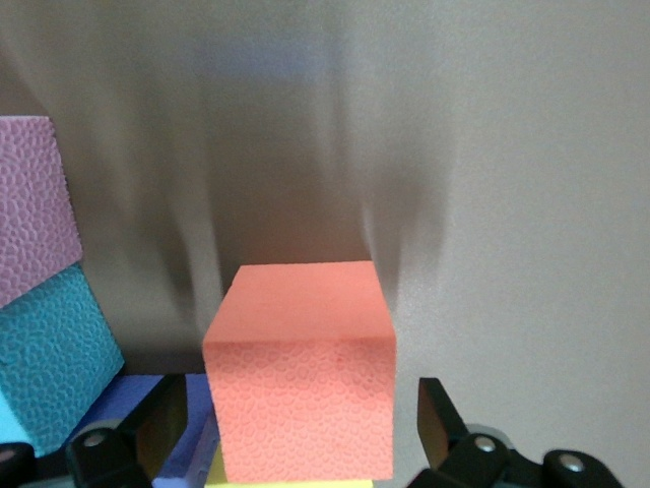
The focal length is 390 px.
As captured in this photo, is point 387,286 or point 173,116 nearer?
point 173,116

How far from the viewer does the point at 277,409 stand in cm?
12.6

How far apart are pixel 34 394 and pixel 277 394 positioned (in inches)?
3.76

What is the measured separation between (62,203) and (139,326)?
0.212 ft

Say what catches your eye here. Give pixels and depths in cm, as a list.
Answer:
- orange block [294,375]: 12.2 cm

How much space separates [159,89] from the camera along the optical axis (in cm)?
14.9

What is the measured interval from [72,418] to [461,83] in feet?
0.668

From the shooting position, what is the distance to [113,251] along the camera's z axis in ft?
0.569

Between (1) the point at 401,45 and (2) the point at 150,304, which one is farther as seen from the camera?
(2) the point at 150,304

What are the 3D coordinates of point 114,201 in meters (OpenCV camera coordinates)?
(-0.090, -0.020, 0.165)

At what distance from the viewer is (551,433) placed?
0.686 ft

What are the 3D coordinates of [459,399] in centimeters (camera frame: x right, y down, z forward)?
(6.7, 7.7, 20.1)

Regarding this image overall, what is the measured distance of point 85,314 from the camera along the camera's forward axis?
0.176 metres

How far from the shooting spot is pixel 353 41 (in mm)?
144

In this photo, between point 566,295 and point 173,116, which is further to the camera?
point 566,295

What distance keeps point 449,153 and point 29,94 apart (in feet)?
0.541

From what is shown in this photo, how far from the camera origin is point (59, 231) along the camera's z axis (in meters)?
0.160

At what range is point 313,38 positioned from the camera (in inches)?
5.64
